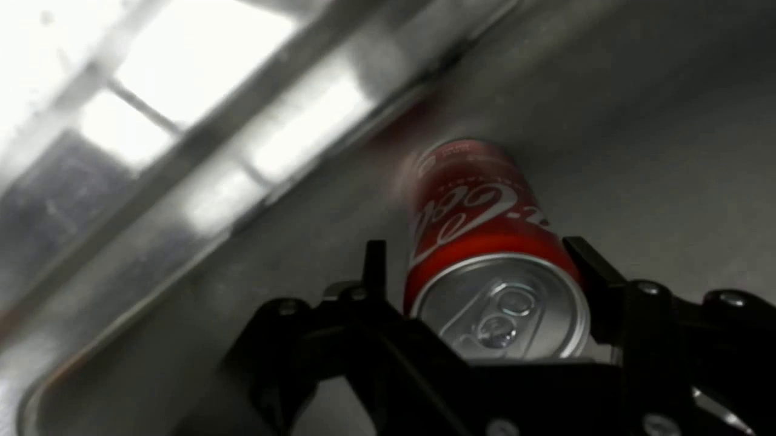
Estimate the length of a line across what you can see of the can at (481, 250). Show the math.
Actual size ≈ 4.7 cm
Edges: (413, 250), (565, 250)
Size in the image = 565 - 413 = 152 px
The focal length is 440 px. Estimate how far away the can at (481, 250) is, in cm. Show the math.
Depth = focal length * actual size / size in the image = 440 * 4.7 / 152 = 13.6 cm
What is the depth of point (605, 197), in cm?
22.9
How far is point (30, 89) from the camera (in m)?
0.09
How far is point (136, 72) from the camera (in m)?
0.08
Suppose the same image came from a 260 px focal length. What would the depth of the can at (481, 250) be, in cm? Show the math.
Depth = focal length * actual size / size in the image = 260 * 4.7 / 152 = 8.0 cm
